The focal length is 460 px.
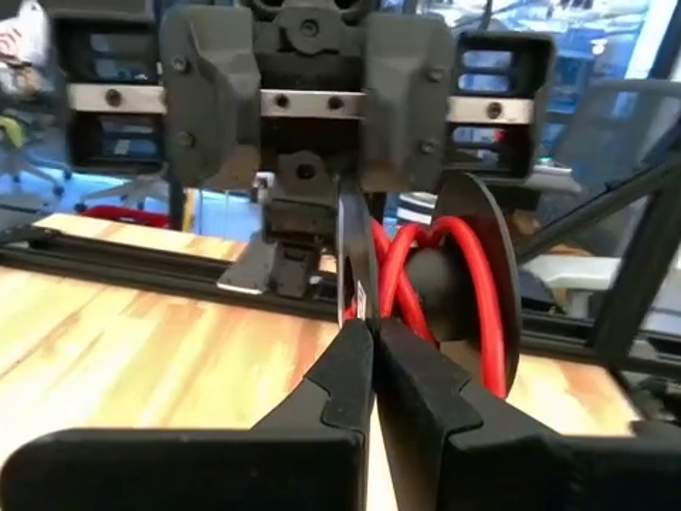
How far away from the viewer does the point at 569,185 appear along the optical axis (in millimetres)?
821

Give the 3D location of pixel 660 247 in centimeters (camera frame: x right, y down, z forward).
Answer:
(31.6, -0.8, 46.7)

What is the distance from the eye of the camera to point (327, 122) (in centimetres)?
17.8

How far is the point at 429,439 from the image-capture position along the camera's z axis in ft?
0.205

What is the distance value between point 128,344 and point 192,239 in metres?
0.258

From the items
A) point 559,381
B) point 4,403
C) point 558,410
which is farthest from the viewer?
point 559,381

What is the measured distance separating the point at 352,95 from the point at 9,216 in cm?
317.4

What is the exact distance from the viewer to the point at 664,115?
104.2cm

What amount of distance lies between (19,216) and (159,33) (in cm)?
312.8

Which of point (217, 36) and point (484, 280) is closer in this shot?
point (484, 280)

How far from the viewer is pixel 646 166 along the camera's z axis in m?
0.445

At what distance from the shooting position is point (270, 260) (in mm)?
598

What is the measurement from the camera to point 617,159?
1.094 metres

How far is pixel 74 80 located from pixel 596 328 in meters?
0.547

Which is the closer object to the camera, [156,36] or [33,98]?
[156,36]

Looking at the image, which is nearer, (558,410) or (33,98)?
(558,410)

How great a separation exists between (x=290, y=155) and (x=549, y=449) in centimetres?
16.6

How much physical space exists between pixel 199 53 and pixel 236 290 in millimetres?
401

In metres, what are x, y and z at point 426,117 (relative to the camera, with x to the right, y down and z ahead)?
(0.029, -0.048, 0.160)

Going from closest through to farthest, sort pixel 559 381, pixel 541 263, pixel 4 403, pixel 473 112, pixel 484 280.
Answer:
pixel 484 280, pixel 473 112, pixel 4 403, pixel 559 381, pixel 541 263

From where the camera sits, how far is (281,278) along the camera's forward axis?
0.521 meters

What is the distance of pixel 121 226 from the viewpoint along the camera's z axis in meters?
0.673

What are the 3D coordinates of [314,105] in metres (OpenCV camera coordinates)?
(-0.010, -0.055, 0.169)
